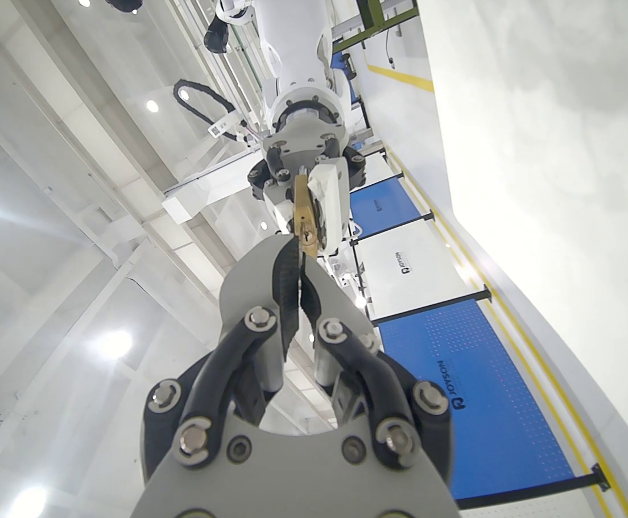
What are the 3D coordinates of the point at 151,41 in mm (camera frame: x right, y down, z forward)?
(-2691, -3604, 4165)

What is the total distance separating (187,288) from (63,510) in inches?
102.53

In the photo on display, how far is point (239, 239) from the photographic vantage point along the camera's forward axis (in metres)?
5.26

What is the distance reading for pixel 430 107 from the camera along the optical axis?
2404 millimetres

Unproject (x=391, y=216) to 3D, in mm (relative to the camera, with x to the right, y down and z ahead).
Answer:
(1091, -597, 3891)

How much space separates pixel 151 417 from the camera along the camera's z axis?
67 millimetres

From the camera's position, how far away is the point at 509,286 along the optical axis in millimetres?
2027

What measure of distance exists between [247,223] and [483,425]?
4994 millimetres

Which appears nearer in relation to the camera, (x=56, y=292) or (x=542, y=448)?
(x=542, y=448)

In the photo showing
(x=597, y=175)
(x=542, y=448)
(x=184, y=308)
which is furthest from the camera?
(x=184, y=308)

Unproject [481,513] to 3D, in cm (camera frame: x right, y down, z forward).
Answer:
(95.6, 144.3, 145.0)

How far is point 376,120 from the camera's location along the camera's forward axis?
510.7cm

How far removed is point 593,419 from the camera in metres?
1.36

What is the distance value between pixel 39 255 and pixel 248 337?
10.913 feet

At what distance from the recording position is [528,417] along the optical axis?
5.604 feet

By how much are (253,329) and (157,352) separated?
3782 millimetres

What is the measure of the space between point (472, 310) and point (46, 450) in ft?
12.58

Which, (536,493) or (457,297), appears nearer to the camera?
(536,493)

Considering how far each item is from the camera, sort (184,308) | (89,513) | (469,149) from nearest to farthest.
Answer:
(469,149)
(89,513)
(184,308)

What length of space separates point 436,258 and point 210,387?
3274mm

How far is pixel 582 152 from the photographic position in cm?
27.6

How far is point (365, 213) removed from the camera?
4196 millimetres

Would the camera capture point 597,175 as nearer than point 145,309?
Yes
